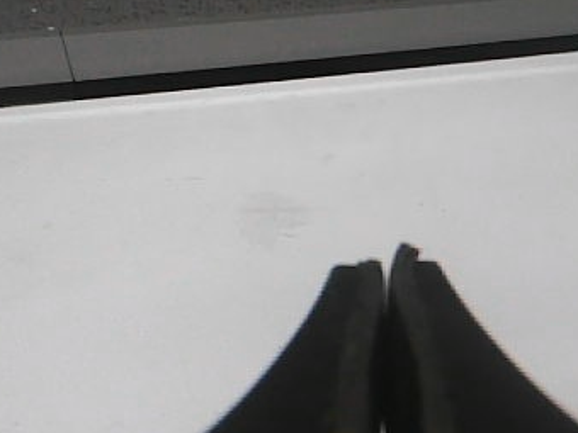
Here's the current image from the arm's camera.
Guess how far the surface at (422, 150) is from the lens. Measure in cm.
51.1
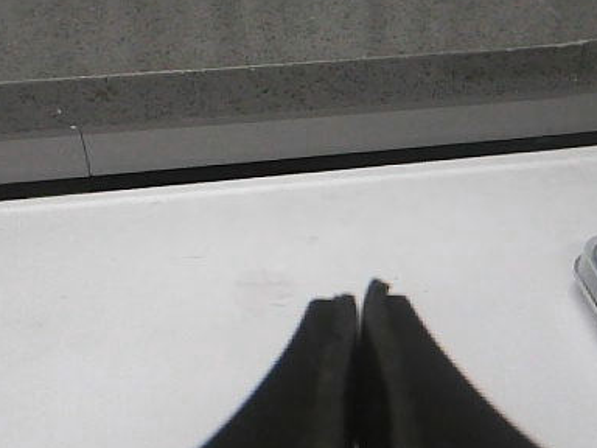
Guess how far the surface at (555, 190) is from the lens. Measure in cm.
56.3
